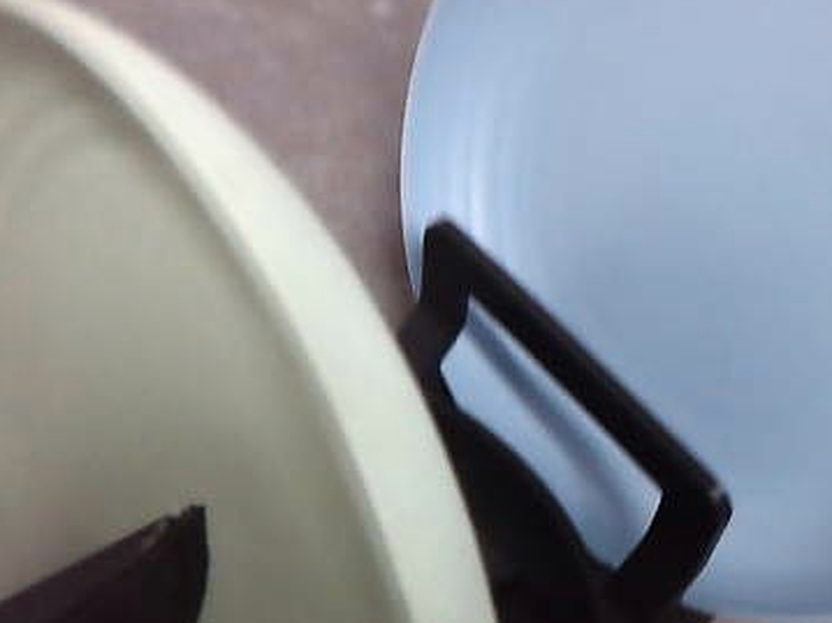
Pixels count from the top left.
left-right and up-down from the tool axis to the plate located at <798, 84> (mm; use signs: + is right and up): (55, 38)
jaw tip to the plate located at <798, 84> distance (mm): 152
